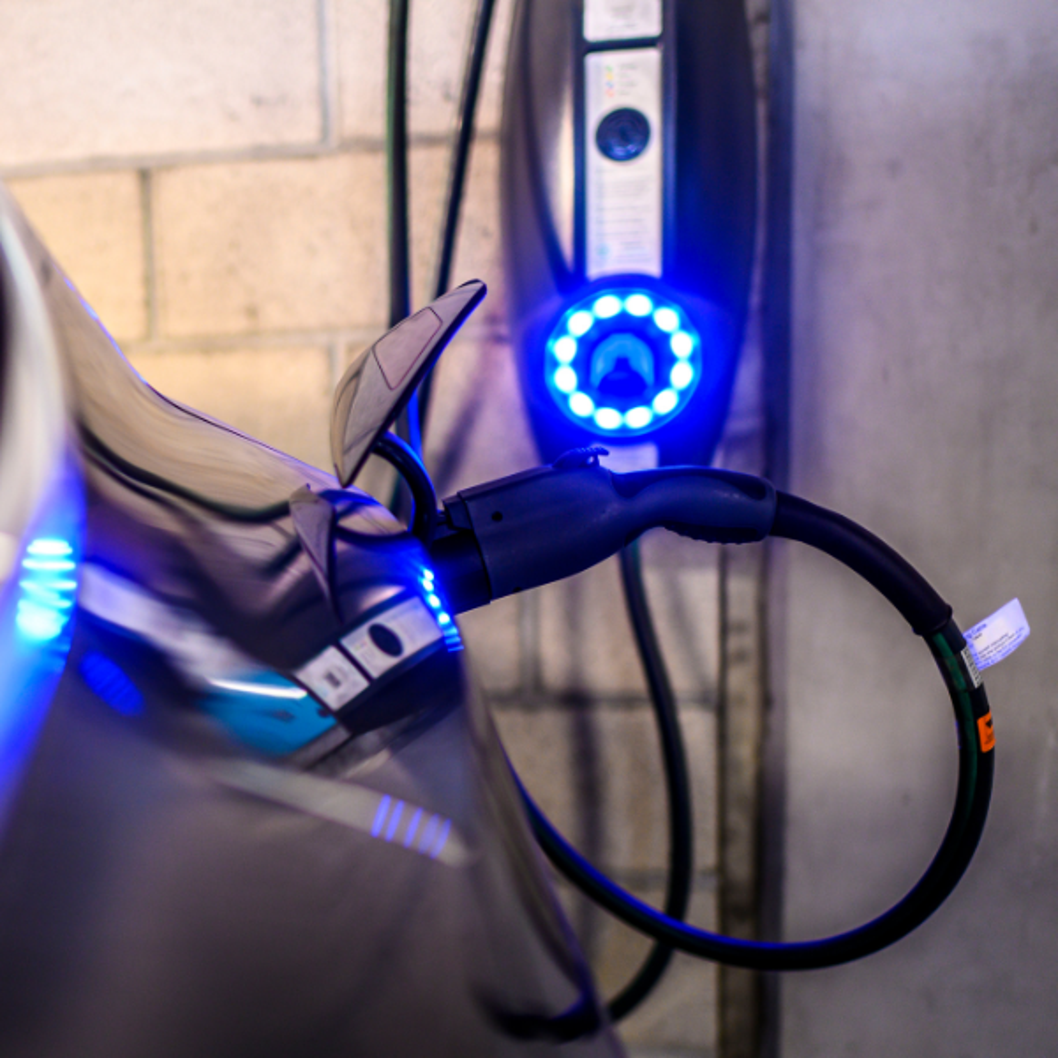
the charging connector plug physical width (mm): 64
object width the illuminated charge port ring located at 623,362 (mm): 126
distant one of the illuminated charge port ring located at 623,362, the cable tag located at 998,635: illuminated charge port ring
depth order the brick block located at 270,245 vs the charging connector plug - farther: brick block
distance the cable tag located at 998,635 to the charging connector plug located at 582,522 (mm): 317
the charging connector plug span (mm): 191
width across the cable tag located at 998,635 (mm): 29
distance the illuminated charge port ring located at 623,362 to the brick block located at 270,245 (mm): 435
